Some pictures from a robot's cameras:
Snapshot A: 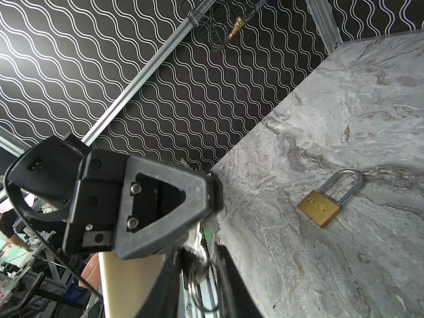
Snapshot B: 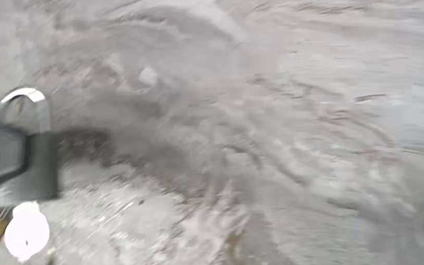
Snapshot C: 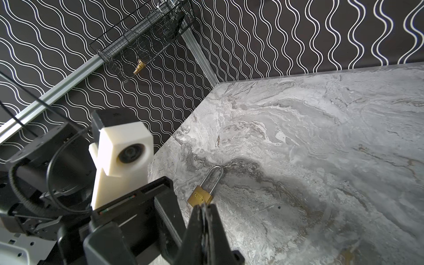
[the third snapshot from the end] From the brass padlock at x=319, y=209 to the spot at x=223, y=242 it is 0.227 m.
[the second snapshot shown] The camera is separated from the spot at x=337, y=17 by 0.390 m.
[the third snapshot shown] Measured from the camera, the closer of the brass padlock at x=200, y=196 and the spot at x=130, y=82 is the brass padlock at x=200, y=196.
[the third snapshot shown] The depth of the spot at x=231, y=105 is 0.573 m.
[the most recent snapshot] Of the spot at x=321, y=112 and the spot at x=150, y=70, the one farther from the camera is the spot at x=150, y=70.
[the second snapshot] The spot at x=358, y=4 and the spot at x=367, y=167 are 0.194 m apart.
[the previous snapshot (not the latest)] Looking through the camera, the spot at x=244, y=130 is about 0.336 m away.
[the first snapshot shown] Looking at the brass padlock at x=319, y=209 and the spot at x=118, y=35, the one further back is the spot at x=118, y=35.
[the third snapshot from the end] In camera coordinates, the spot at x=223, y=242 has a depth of 0.449 m.
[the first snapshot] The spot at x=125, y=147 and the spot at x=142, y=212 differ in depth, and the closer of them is the spot at x=142, y=212.
